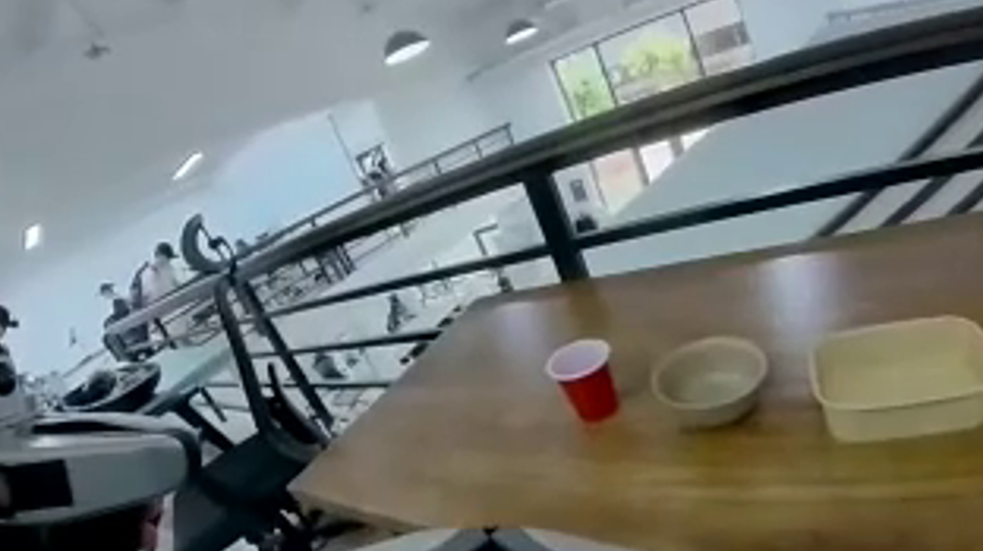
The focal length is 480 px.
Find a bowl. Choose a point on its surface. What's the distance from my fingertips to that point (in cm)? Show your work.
Where the fingertips would meet: at (460, 527), depth ≈ 10.7 cm
Bowl: at (707, 382), depth ≈ 46.6 cm
Ahead = object depth - fingertip depth = 46.6 - 10.7 = 35.9 cm
Right of the fingertips ≈ 23.3 cm
Down from the fingertips ≈ 2.9 cm
Total distance = √(ahead² + right² + down²) = √(35.9² + 23.3² + 2.9²) = 42.9 cm
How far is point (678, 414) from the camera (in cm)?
43.6
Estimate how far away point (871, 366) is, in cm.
36.7
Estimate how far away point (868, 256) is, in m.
0.499
